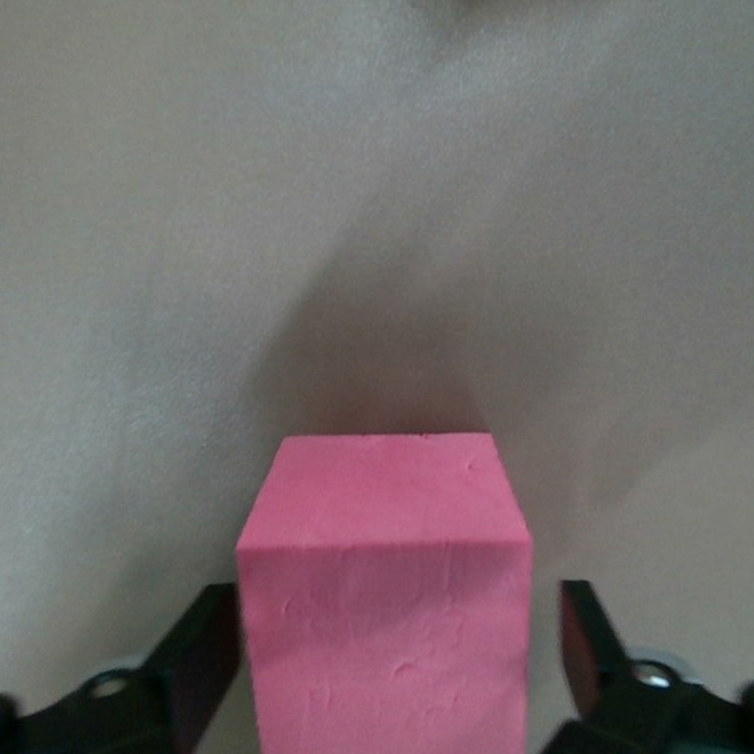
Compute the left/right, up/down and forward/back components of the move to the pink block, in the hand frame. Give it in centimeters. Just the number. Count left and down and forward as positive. [0.0, -3.3, -4.5]
